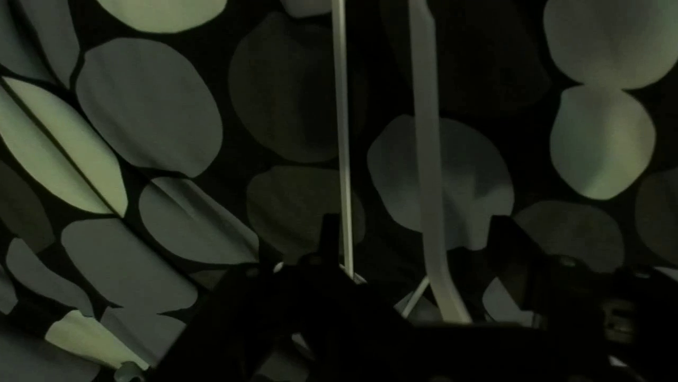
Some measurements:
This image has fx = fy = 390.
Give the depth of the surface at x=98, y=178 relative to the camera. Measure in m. 0.24
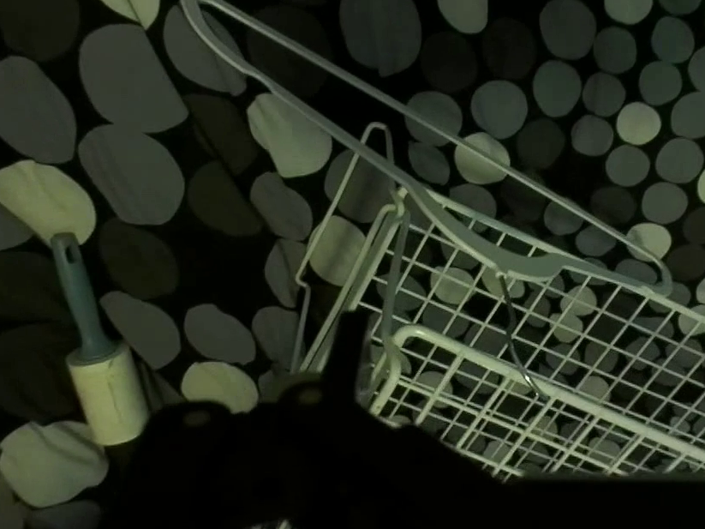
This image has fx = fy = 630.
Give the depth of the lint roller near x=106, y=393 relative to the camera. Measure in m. 0.67
